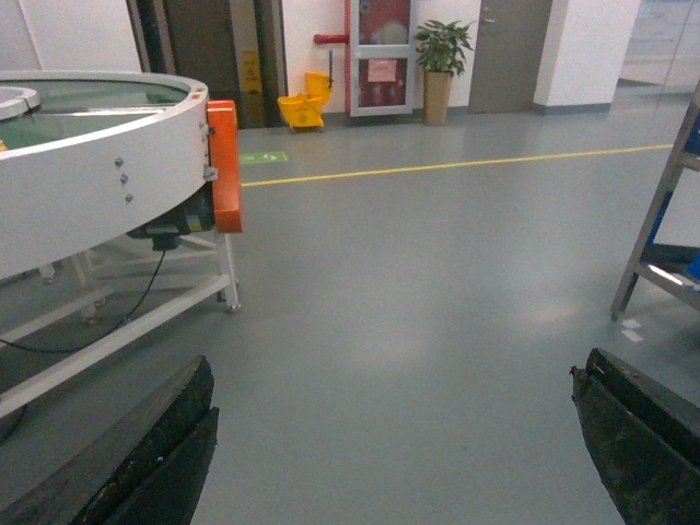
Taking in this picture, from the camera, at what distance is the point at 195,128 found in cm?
128.8

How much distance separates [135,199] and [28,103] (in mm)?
708

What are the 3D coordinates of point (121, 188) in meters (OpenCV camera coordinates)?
(-0.558, -0.197, 1.033)

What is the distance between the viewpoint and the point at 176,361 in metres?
1.536

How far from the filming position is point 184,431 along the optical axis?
0.085m

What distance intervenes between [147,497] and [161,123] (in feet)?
3.995

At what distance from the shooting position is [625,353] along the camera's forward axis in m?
1.616

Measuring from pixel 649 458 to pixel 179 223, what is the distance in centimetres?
148.4

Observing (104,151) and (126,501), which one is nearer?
(126,501)

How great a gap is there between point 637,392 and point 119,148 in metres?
1.151

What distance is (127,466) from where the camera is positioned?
69mm

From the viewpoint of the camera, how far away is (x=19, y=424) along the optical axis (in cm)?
130.0

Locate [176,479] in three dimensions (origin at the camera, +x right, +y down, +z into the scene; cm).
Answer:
(-3.4, 3.9, 8.2)

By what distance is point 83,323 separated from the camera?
5.418ft

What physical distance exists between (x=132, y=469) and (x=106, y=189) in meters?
1.099

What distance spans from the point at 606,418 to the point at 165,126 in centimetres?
125.1

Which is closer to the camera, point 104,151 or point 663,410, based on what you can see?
point 663,410

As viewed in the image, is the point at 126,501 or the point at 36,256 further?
the point at 36,256

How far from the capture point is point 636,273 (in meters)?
1.668

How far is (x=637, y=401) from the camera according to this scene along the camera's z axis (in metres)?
0.083

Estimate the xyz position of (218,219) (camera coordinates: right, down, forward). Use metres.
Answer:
(-0.453, -0.170, 1.416)
